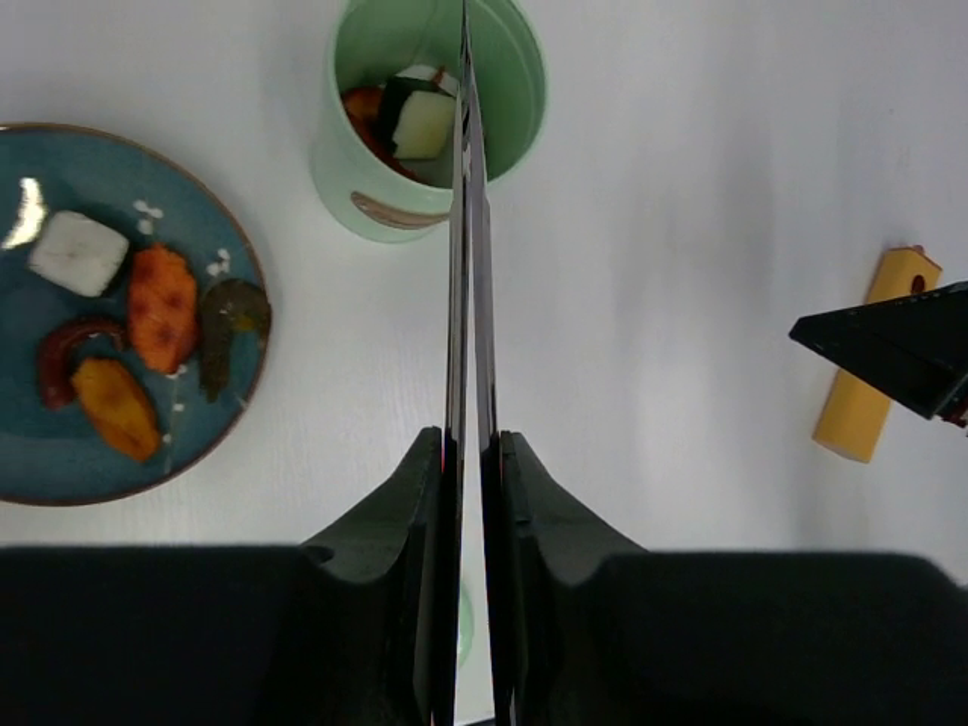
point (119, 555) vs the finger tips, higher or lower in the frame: Lower
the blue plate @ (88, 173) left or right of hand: Left
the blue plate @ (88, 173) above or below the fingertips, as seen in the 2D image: Above
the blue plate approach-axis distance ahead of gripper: 22.0 centimeters
